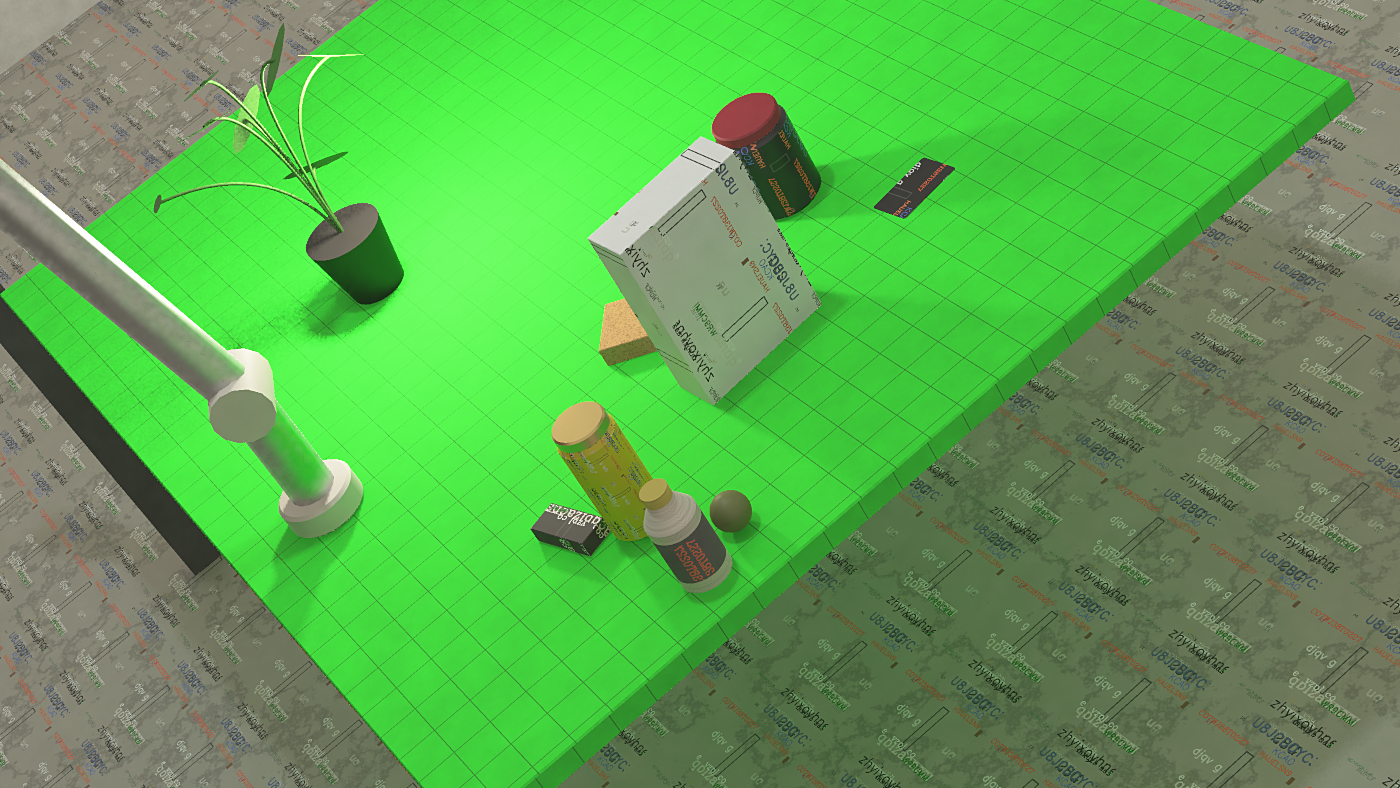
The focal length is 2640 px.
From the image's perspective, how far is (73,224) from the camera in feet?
8.861

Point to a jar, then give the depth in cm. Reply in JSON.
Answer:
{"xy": [603, 466], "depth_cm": 262.6}

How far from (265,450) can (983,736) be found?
928mm

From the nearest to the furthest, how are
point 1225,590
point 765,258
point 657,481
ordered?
point 657,481
point 765,258
point 1225,590

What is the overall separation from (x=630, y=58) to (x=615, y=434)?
0.887 metres

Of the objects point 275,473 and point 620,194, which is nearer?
point 275,473

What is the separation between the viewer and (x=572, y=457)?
2.621 metres

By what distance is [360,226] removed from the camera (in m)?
3.197

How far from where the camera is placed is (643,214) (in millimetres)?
2698

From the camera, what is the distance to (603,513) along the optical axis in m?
2.676

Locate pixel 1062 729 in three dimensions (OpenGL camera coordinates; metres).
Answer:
(0.427, -0.395, -3.114)

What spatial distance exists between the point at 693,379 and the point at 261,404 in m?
0.465

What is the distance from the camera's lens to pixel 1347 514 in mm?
3155

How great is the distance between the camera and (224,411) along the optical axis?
282.5 cm

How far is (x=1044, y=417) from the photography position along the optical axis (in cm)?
350.9

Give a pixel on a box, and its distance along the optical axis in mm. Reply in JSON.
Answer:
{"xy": [570, 529], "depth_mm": 2726}

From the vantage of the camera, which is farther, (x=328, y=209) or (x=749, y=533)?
(x=328, y=209)

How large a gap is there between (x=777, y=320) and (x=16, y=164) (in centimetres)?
300.8

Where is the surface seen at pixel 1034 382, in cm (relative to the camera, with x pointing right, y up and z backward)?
(45.2, 1.6, -356.6)
